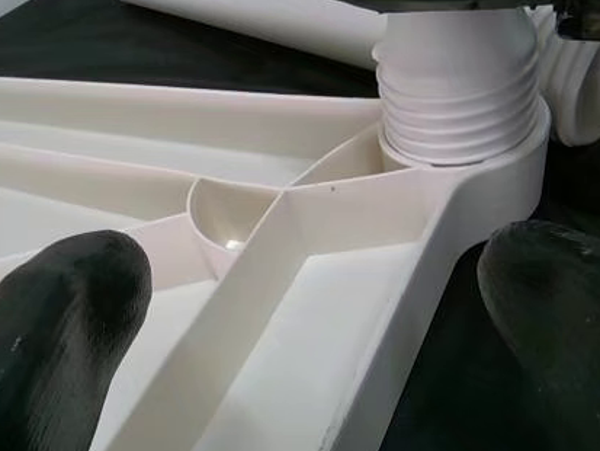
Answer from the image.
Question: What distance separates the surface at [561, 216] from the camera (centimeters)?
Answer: Estimated at 21.5 centimeters.

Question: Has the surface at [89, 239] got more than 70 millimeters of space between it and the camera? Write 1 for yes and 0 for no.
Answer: 1

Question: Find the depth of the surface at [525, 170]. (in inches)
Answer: Estimated at 7.4 inches.

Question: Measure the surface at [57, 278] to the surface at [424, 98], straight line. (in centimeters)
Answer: It's about 13.1 centimeters.

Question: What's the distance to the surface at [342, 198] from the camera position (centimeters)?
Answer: It's roughly 18.9 centimeters from the lens.

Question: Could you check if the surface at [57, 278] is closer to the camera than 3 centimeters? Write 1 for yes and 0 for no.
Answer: 0

